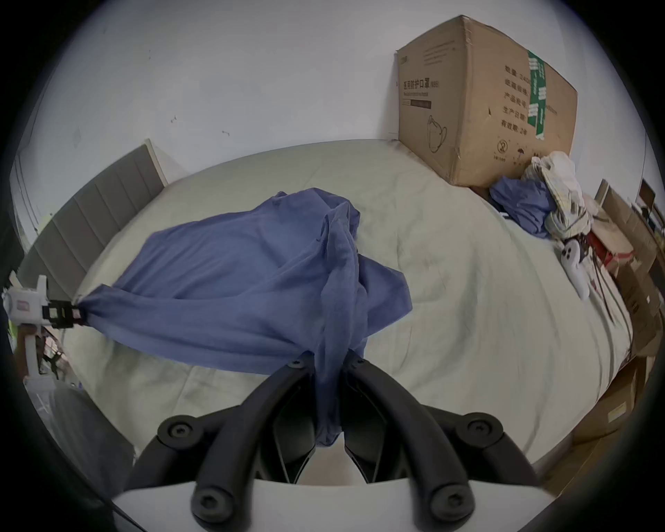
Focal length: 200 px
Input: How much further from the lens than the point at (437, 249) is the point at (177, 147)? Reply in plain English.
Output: I'd say 54.4 centimetres.
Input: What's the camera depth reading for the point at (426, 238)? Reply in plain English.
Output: Roughly 29.9 centimetres.
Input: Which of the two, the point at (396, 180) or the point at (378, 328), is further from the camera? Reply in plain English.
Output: The point at (396, 180), by depth.
